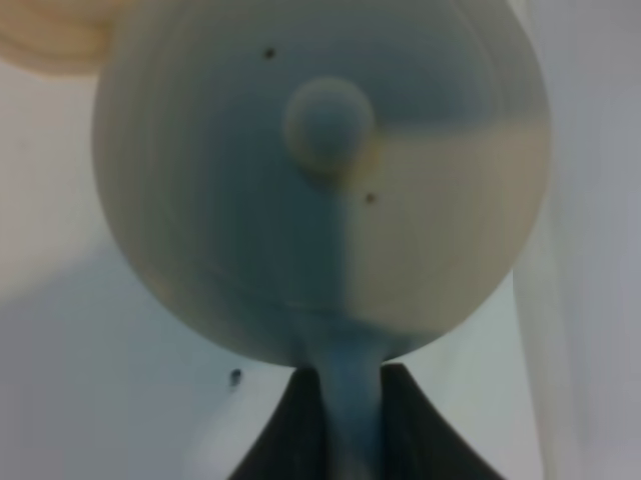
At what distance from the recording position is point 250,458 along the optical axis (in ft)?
0.280

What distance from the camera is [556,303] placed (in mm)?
397

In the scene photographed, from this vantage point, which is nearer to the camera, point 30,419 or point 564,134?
point 30,419

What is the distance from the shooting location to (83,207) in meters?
0.211

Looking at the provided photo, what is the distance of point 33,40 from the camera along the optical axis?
0.193 m

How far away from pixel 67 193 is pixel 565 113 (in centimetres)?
27.7

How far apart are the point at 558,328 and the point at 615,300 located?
39 mm

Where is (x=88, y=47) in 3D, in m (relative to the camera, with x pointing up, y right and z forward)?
(0.065, -0.077, 0.203)

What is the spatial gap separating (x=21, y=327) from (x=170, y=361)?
59 mm

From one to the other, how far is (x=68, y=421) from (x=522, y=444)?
0.292 meters

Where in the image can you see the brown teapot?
(331,180)

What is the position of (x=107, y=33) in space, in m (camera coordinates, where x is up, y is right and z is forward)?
(0.070, -0.071, 0.204)

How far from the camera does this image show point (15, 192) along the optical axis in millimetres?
196

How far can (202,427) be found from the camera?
0.254 metres

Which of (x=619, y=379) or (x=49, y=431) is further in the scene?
(x=619, y=379)

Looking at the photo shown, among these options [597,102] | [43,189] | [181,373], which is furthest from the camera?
[597,102]

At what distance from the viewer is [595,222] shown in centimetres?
37.1

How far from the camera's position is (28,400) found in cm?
20.6
